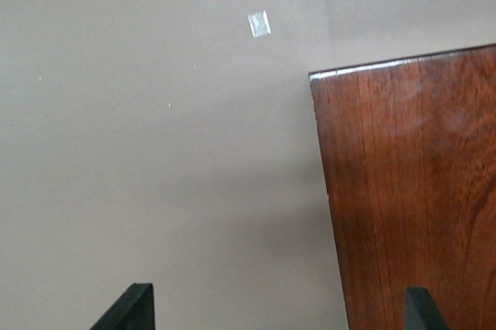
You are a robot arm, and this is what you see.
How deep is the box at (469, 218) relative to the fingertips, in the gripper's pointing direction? Around 8.7 inches
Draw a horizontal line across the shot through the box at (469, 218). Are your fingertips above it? No
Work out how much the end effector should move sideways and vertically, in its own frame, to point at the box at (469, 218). 6.2 inches to the right; 1.3 inches down
